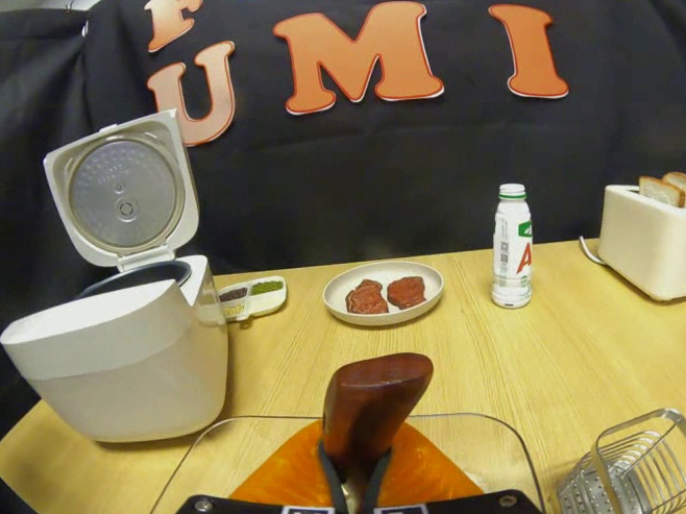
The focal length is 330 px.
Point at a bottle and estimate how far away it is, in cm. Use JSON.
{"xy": [512, 238], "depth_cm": 41.7}
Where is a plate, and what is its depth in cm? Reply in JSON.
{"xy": [392, 269], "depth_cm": 63.4}
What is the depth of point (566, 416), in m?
0.235
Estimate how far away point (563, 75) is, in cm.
53.6
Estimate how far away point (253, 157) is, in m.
0.761
